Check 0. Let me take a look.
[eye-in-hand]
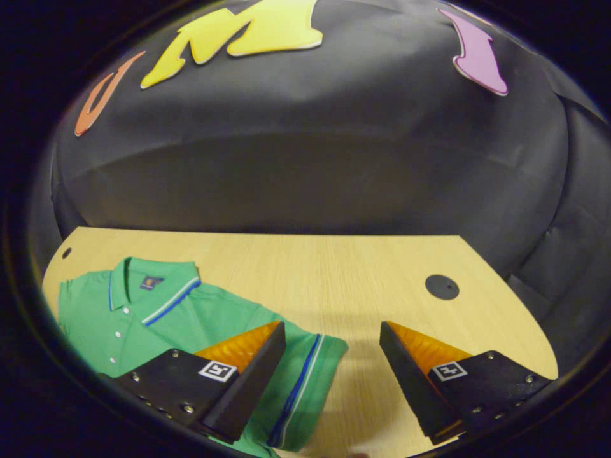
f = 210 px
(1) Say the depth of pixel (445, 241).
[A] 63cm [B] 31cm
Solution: B
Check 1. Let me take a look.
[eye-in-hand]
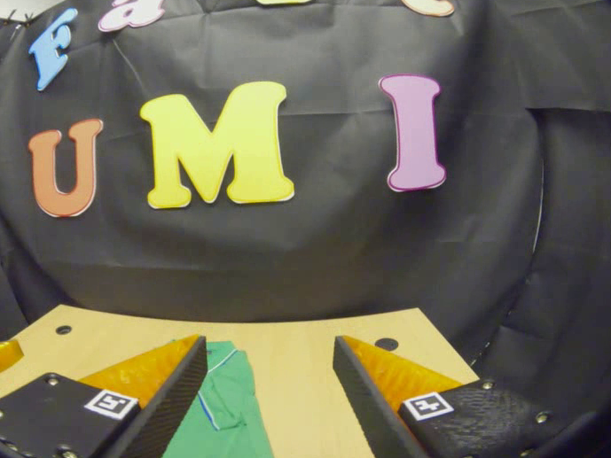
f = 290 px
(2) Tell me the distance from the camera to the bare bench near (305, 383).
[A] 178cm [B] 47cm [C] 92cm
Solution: B
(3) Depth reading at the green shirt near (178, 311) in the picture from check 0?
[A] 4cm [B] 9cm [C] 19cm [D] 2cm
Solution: C
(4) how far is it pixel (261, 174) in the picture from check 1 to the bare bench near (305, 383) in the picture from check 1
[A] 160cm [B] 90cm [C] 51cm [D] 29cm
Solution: C
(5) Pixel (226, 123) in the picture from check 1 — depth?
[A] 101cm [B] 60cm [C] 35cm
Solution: B
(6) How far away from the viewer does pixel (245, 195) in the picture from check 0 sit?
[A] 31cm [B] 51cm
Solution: A
